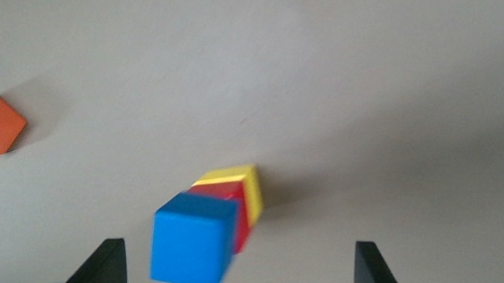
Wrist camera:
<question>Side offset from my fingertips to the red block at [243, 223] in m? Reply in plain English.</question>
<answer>Something like 0.009 m left.</answer>
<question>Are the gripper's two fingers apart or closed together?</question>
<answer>Apart</answer>
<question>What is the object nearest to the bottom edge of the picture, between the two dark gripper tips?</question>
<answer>A blue block</answer>
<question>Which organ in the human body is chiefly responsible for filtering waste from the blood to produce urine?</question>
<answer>The kidney</answer>
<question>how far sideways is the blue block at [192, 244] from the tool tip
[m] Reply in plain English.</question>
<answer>My estimate is 0.039 m left.</answer>
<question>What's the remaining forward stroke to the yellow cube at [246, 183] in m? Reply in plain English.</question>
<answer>Approx. 0.188 m.</answer>
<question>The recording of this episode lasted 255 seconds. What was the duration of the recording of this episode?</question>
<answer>The recording of this episode lasted 255 seconds.</answer>
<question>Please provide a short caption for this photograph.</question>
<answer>Colourful blocks rest on a plain grey surface beneath a robotic gripper.</answer>
